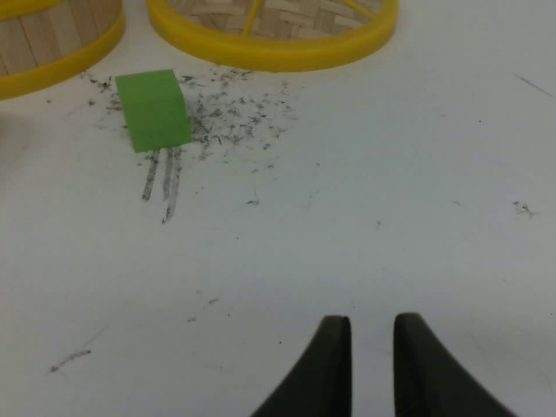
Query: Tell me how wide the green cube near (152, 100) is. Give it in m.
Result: 0.035 m
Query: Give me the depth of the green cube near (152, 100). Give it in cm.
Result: 30.8 cm
